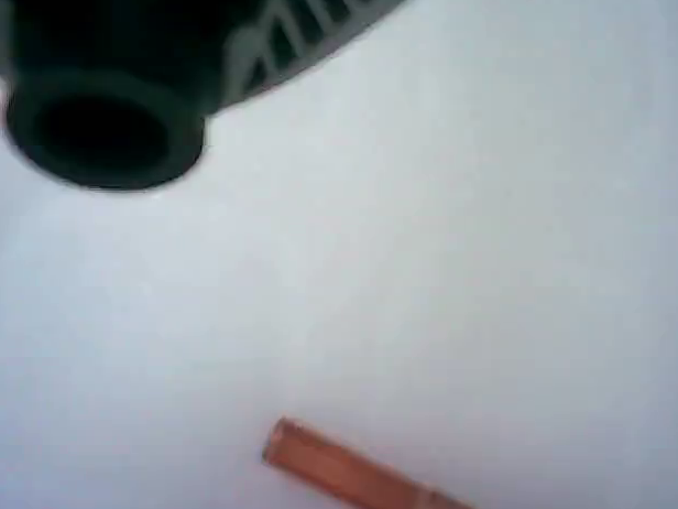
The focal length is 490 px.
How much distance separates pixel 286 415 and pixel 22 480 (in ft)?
0.421

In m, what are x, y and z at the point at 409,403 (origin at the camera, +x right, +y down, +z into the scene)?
(0.032, 0.067, 0.222)

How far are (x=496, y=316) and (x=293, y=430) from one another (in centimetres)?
10.4

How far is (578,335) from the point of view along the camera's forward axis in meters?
0.216

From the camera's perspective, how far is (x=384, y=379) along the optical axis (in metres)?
0.222

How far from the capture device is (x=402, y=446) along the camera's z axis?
22.4 cm

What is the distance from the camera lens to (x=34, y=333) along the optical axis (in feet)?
0.747

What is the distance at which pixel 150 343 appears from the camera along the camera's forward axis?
22.5 cm

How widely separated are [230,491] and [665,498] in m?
0.198

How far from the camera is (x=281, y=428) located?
22.6cm

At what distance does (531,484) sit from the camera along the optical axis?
0.223m

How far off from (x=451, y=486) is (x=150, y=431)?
13.9 cm

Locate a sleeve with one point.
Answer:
(341, 469)

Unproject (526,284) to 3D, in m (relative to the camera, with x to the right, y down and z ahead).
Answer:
(0.082, 0.013, 0.215)

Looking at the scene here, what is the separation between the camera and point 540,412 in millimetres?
220
